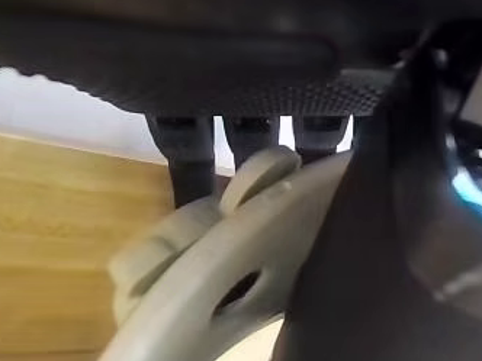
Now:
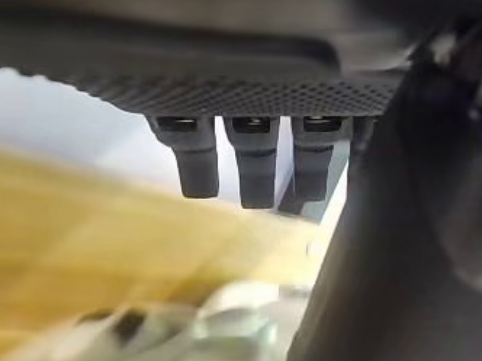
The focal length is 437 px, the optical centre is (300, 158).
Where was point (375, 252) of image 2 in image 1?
on the gripper
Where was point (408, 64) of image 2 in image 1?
on the gripper
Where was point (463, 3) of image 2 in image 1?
on the gripper
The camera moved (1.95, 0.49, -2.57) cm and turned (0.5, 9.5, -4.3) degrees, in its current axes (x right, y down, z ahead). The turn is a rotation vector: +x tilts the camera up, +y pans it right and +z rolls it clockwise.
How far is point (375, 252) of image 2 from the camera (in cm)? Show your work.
In image 1: it moves with the camera, so can't triangulate
Estimated depth ≈ 6.1 cm
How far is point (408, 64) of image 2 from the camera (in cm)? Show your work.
In image 1: it moves with the camera, so can't triangulate
Estimated depth ≈ 6.3 cm
